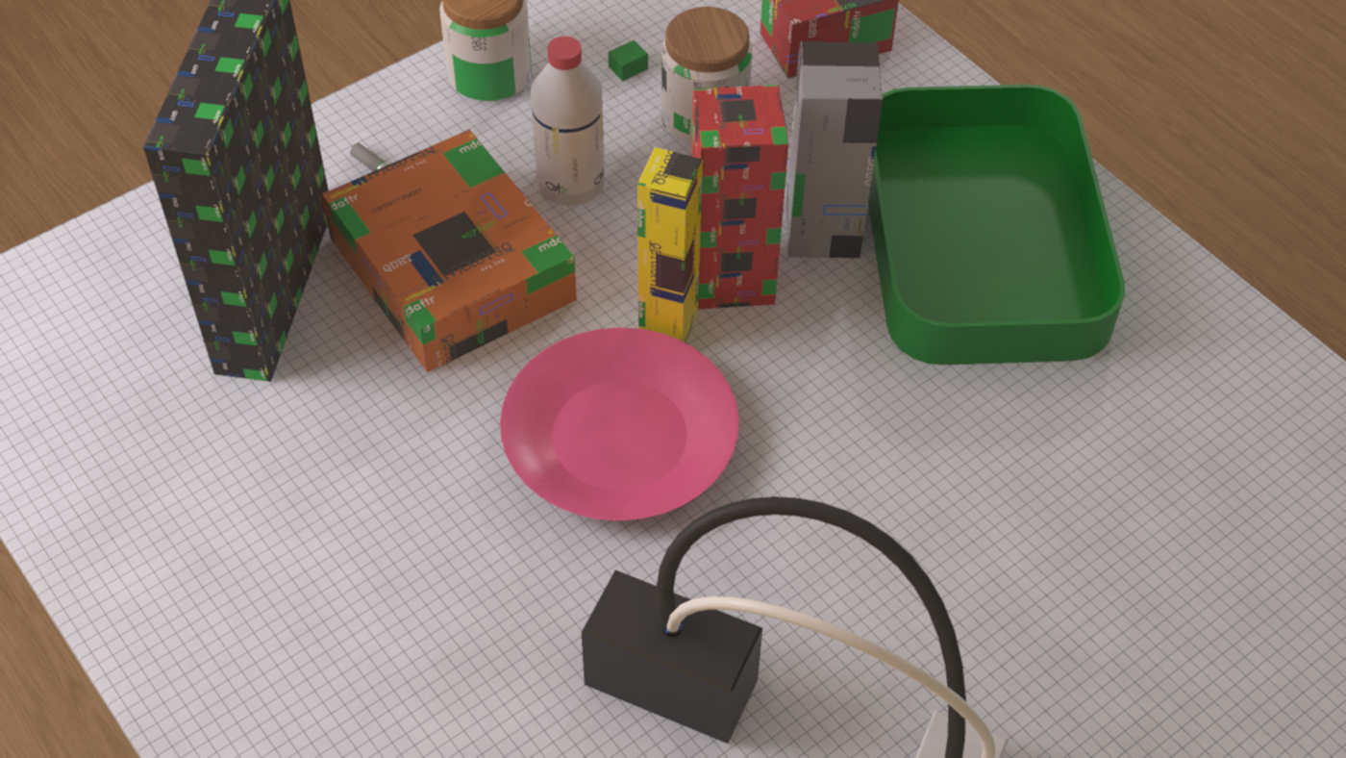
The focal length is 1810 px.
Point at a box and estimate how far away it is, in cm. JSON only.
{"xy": [450, 249], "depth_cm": 159.0}
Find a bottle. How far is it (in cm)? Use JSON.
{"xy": [568, 126], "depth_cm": 162.4}
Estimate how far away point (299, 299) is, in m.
1.63
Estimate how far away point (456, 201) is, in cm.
162.5
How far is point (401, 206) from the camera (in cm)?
162.1
